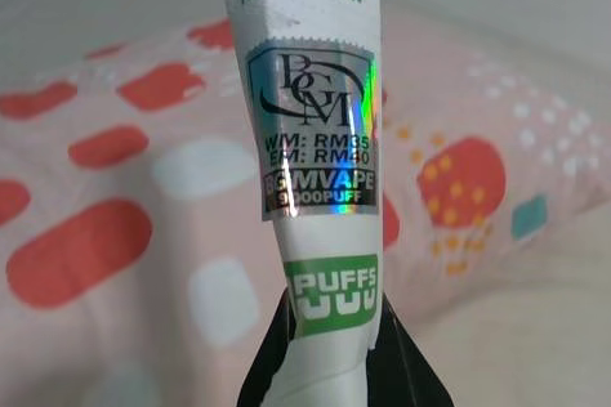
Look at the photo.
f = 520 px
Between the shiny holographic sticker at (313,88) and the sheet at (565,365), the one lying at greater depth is the sheet.
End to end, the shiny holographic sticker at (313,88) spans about 1 inch.
